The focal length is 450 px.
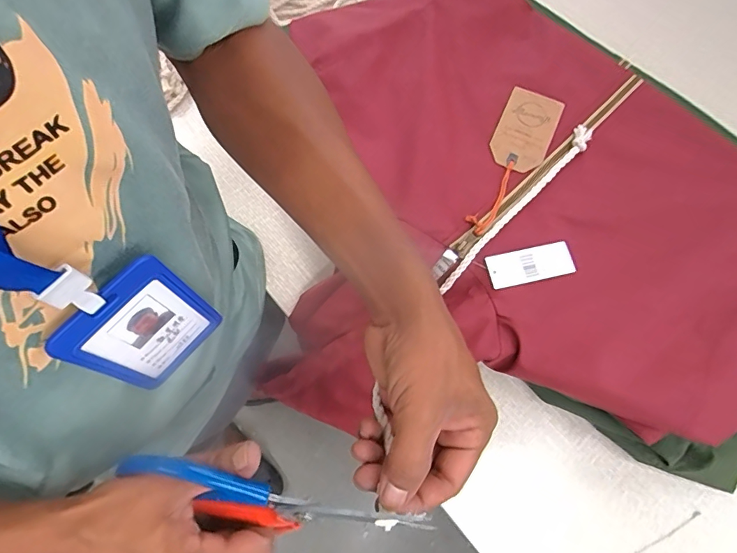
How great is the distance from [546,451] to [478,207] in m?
0.26

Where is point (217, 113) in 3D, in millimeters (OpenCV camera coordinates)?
(-105, -114, 313)

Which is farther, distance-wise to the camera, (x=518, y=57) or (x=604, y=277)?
(x=518, y=57)

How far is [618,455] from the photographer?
1.506 ft

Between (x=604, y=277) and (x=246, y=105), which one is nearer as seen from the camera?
(x=246, y=105)

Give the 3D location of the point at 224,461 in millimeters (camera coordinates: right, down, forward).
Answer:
(-86, 110, 267)

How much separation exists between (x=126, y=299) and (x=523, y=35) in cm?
51.8

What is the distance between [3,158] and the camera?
160 millimetres

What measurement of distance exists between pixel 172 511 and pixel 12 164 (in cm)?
20.2

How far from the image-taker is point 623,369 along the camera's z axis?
0.39 meters

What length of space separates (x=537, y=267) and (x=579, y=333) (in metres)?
0.07

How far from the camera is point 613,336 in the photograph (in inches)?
15.71

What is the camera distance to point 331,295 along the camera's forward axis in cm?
47.2

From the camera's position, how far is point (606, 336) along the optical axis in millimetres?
398

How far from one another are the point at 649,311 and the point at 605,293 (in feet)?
0.13

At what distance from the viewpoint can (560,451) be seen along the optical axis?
464mm

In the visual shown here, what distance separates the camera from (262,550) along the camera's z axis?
0.28m

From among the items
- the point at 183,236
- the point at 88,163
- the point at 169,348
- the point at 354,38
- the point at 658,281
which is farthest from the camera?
the point at 354,38

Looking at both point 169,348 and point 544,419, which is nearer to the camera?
point 169,348

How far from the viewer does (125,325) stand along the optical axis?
256 mm

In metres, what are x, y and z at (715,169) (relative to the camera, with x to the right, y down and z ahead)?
(0.350, -0.108, 0.452)

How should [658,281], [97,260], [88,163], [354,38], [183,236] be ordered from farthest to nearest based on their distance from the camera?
[354,38]
[658,281]
[183,236]
[97,260]
[88,163]

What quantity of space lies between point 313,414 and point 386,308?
0.25m
